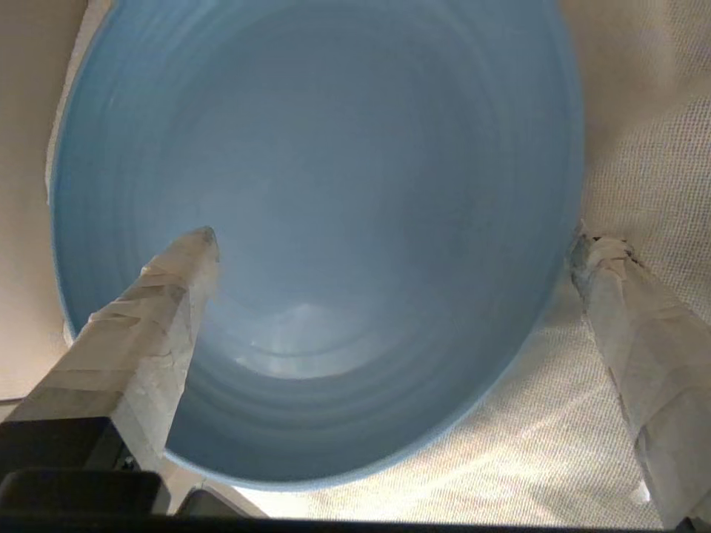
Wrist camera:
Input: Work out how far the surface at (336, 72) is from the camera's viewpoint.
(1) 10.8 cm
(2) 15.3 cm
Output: 2
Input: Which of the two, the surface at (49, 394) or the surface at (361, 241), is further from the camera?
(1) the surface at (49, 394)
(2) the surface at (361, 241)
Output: 2
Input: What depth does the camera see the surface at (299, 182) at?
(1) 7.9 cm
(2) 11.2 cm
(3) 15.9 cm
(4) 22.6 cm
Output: 3
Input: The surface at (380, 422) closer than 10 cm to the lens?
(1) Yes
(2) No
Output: 2
